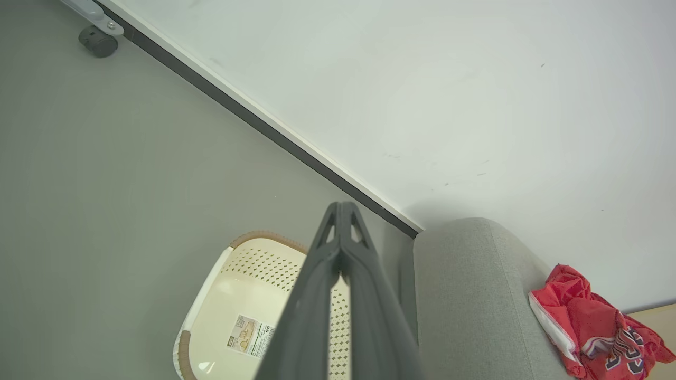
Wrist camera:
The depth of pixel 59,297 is 326 millimetres.
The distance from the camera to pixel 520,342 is 457 millimetres.
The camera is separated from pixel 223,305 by 455 millimetres.
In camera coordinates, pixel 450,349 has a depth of 515 millimetres.
